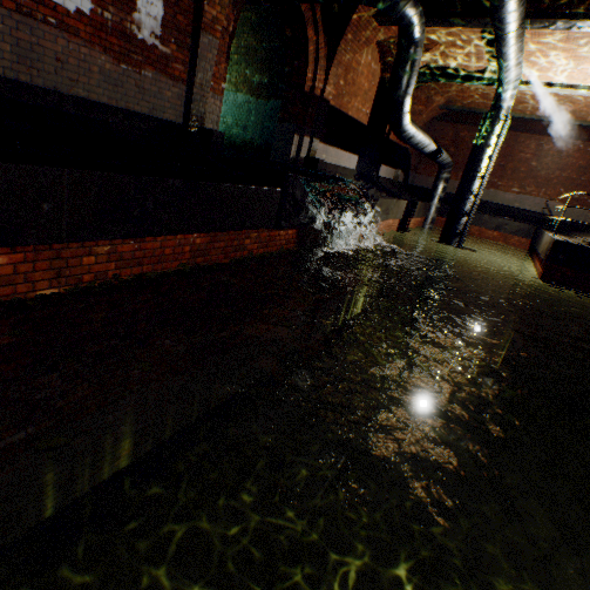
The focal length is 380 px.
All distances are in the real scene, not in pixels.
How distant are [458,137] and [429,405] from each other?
1761 cm

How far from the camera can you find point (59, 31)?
469 cm

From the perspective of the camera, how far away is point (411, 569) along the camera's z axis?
6247 mm

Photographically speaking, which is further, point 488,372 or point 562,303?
point 488,372

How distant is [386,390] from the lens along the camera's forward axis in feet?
36.5

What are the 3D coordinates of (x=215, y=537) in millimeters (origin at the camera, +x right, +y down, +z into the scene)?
(-1211, 3628, 5632)

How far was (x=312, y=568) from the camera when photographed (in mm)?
5836

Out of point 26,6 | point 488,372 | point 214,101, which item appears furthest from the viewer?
point 488,372

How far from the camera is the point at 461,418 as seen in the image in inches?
422

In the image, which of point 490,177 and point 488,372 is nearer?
point 488,372

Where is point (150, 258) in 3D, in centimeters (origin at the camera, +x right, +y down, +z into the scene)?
(-179, -46, 452)

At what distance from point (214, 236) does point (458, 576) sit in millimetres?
6700

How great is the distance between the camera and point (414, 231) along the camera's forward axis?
18068 mm

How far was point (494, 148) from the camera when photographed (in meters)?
12.9

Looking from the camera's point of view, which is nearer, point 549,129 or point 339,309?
point 339,309

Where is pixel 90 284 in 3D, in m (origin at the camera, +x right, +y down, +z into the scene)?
(-2.20, -0.12, 3.90)

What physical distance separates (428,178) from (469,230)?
4.61 m

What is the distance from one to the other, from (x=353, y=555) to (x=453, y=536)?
220 centimetres

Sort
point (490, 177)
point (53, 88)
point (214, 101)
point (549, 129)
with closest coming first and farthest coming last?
point (53, 88) → point (214, 101) → point (549, 129) → point (490, 177)

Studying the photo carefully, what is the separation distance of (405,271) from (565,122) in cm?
885

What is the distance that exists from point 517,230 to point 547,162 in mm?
4295

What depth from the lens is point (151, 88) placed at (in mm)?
6135

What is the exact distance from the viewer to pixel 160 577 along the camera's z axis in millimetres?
4890
